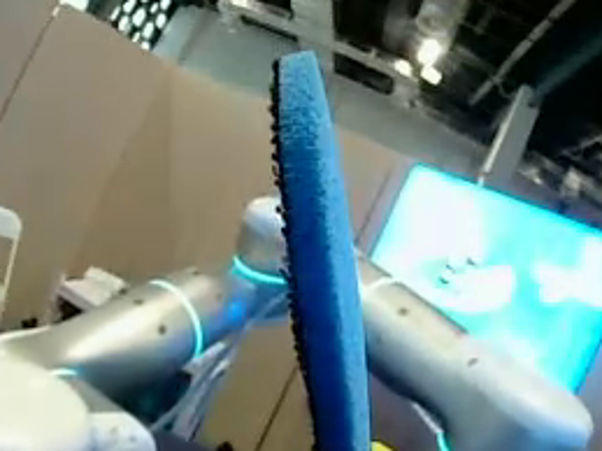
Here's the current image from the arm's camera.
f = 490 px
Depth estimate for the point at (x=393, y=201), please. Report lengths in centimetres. about 237 cm
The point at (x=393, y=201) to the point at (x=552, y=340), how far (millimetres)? about 1037 mm
